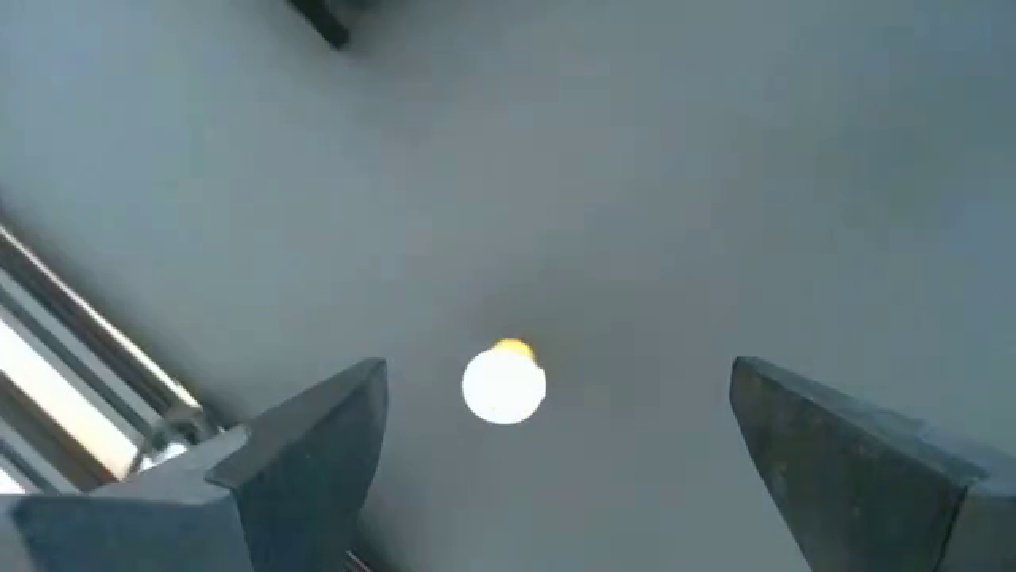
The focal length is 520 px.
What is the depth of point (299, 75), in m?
0.248
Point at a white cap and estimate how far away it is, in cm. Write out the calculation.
Position in the image: (505, 386)
Edges: (466, 404), (538, 365)
Size in pixels = sqrt((538 - 466)**2 + (404 - 365)**2) = 82 px
Real size ~ 3.0 cm
Depth = focal length * real size / size in pixels = 520 * 3.0 / 82 = 19.0 cm
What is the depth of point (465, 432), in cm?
24.9
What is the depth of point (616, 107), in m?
0.243
